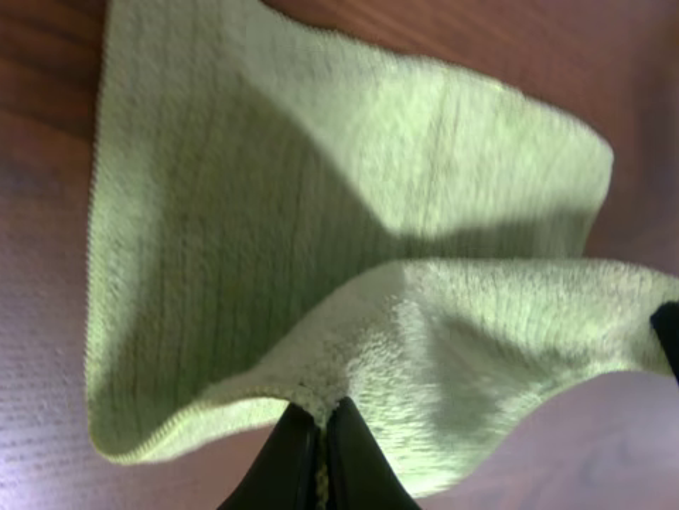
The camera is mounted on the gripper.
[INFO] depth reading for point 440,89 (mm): 215
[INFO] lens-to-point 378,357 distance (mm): 165
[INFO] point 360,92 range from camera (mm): 186
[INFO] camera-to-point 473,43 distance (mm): 227
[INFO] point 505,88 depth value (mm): 245
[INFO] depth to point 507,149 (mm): 252
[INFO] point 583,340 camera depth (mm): 244
